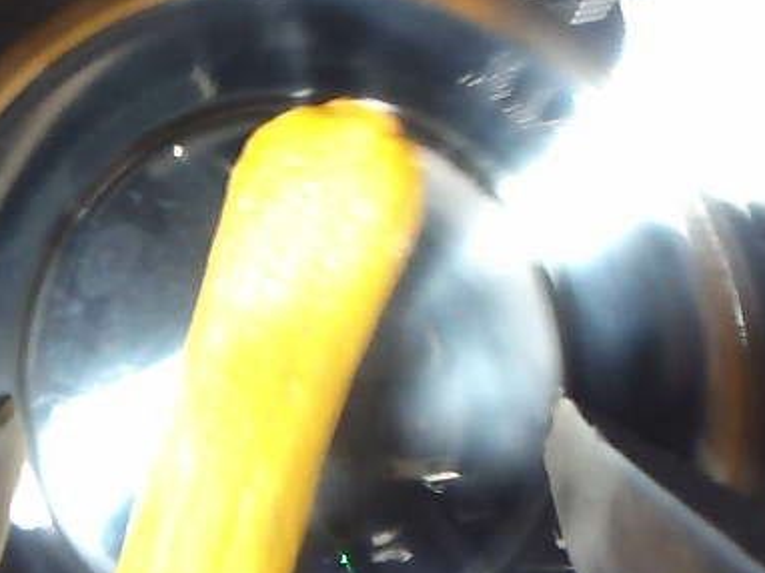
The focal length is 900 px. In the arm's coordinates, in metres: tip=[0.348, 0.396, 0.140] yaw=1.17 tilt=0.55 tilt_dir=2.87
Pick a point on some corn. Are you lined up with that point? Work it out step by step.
Corn: at (321, 215)
Where the gripper would land: (296, 414)
Offset right in the image ~ 0.004 m
Offset up in the image ~ 0.036 m
Image right, in the arm's axes = (cos(yaw), sin(yaw)) = (cos(1.17), sin(1.17)) = (0.390, 0.921)
Image up, in the arm's axes = (-sin(yaw), cos(yaw)) = (-0.921, 0.390)
Move = offset right * image right + offset up * image up = 0.004 * (0.390, 0.921) + 0.036 * (-0.921, 0.390) = (-0.032, 0.018) m
Target = tip + move = (0.348, 0.396) + (-0.032, 0.018) = (0.316, 0.414) m
Distance to move = sqrt((-0.032)**2 + 0.018**2) = 0.037 m
Lined up (within 0.02 m)? 0.037 >= 0.02, so no
